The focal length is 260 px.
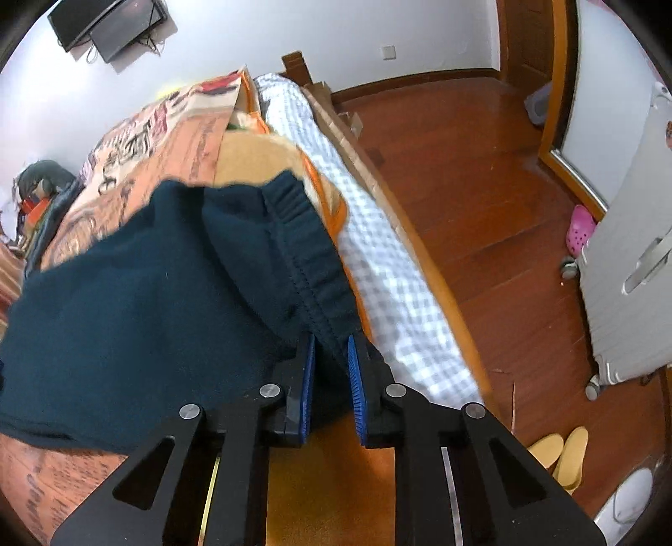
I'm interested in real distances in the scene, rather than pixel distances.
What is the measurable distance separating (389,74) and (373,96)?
0.22m

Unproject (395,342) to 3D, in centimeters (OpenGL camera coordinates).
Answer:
(4.8, -4.7, -18.1)

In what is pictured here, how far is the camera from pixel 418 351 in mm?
179

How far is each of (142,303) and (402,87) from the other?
1.75 metres

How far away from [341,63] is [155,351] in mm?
1612

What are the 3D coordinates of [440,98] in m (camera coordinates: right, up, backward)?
(0.619, 0.994, -1.084)

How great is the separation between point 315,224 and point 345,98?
1555 mm

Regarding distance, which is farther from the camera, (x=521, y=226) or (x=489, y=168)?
(x=489, y=168)

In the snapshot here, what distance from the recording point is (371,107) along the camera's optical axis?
1178 millimetres

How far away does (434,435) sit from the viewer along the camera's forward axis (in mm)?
54

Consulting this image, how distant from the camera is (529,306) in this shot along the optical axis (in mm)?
525

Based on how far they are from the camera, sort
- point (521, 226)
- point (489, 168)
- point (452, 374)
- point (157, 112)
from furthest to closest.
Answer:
1. point (489, 168)
2. point (521, 226)
3. point (157, 112)
4. point (452, 374)

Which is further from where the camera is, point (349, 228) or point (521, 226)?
point (521, 226)

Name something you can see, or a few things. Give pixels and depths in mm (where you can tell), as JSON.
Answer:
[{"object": "white suitcase", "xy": [630, 273]}, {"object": "pants", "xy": [139, 286], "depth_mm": 111}]

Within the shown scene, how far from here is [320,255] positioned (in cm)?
12.2

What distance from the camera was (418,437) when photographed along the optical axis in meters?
0.05

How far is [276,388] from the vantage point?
72 millimetres

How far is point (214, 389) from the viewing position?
0.09 m
